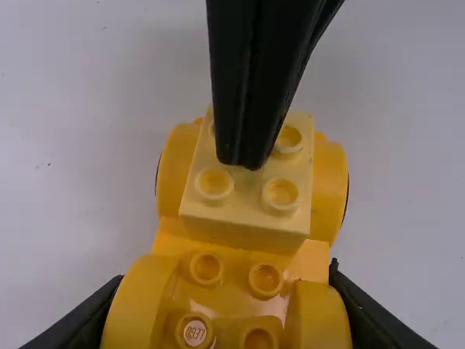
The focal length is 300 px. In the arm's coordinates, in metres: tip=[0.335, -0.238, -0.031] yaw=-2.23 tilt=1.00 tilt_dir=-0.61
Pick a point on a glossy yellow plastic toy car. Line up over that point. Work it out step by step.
Glossy yellow plastic toy car: pixel (227, 302)
Going straight down, the gripper lands at: (225, 289)
Gap right in the image ≈ 0.001 m
Gap up in the image ≈ -0.007 m
Image right, in the arm's axes = (cos(yaw), sin(yaw)) = (cos(-2.23), sin(-2.23)) = (-0.612, -0.790)
Image up, in the arm's axes = (-sin(yaw), cos(yaw)) = (0.790, -0.612)
Move = gap right × image right + gap up × image up = 0.001 × (-0.612, -0.790) + (-0.007) × (0.790, -0.612) = (-0.006, 0.003) m
Goal = tip + move = (0.335, -0.238) + (-0.006, 0.003) = (0.329, -0.235) m
Distance to move = √((-0.006)² + 0.003²) = 0.007 m
Lined up to begin with (within 0.02 m)? 0.007 < 0.02, so yes
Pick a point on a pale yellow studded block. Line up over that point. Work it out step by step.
Pale yellow studded block: pixel (241, 212)
Going straight down, the gripper lands at: (225, 289)
Gap right in the image ≈ 0.006 m
Gap up in the image ≈ 0.011 m
Image right, in the arm's axes = (cos(yaw), sin(yaw)) = (cos(-2.23), sin(-2.23)) = (-0.612, -0.790)
Image up, in the arm's axes = (-sin(yaw), cos(yaw)) = (0.790, -0.612)
Move = gap right × image right + gap up × image up = 0.006 × (-0.612, -0.790) + 0.011 × (0.790, -0.612) = (0.005, -0.011) m
Goal = tip + move = (0.335, -0.238) + (0.005, -0.011) = (0.340, -0.249) m
Distance to move = √(0.005² + (-0.011)²) = 0.012 m
Lined up to begin with (within 0.02 m)? 0.012 < 0.02, so yes
